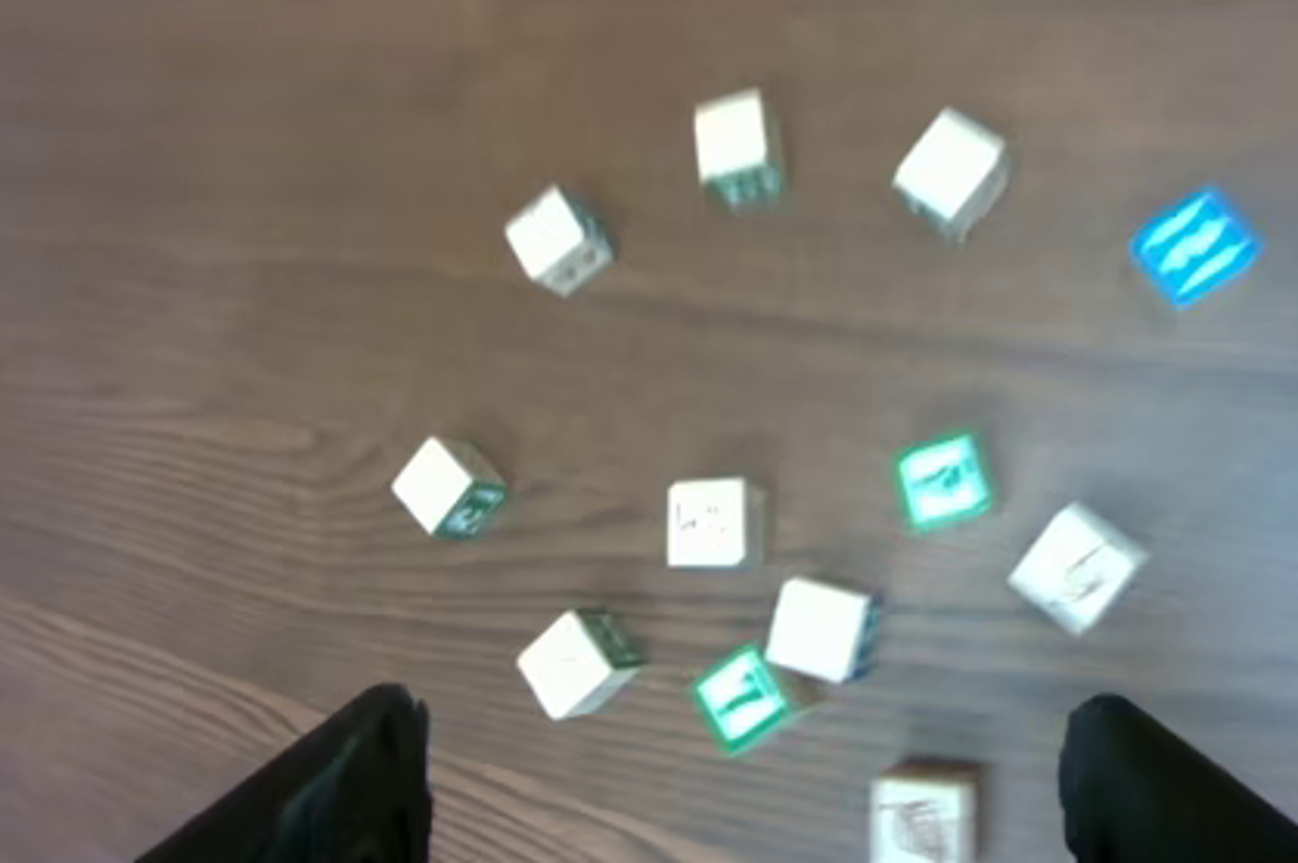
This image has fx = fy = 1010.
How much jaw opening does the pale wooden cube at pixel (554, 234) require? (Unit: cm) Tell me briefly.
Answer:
Close to 3.7 cm.
